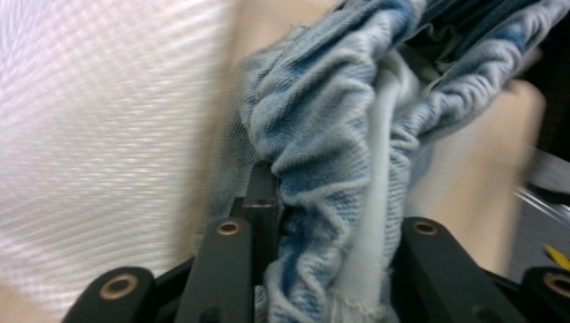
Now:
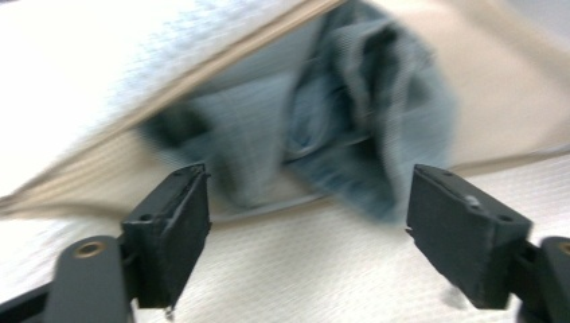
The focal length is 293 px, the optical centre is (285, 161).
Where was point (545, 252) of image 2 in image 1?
on the gripper
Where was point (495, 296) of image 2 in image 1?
on the gripper
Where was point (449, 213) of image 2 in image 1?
on the gripper
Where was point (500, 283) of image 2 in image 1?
on the gripper
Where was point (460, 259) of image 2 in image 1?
on the gripper
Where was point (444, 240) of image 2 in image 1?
on the gripper
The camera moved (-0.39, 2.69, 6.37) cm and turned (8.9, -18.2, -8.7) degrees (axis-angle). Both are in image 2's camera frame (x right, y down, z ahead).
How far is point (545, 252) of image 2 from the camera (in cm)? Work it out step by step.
In image 1: it moves with the camera, so can't triangulate
Depth ≈ 5.7 cm
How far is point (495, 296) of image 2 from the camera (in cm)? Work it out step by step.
In image 1: it moves with the camera, so can't triangulate
Depth ≈ 6.2 cm
